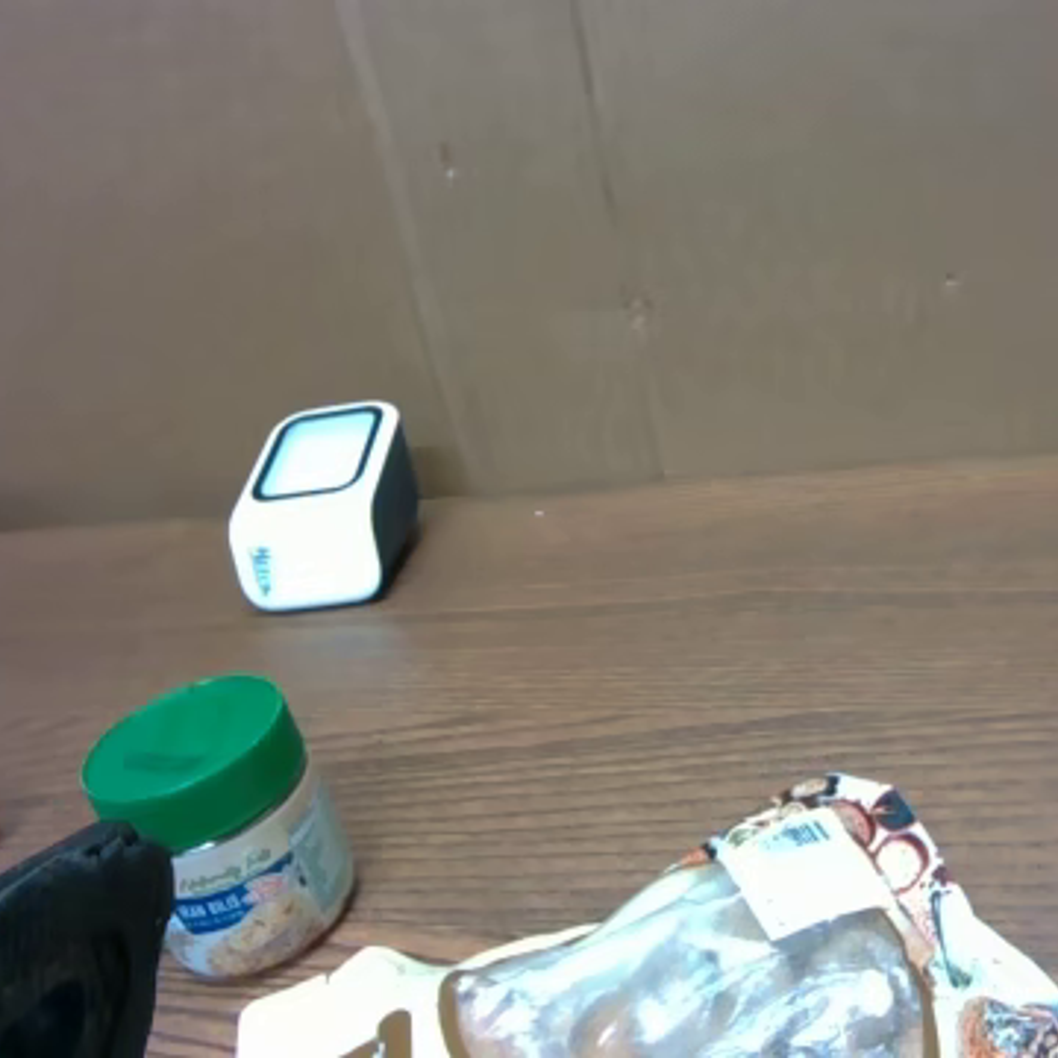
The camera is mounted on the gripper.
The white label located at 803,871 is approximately 0.038 m in width.
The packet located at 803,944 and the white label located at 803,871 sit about 0.026 m from each other.
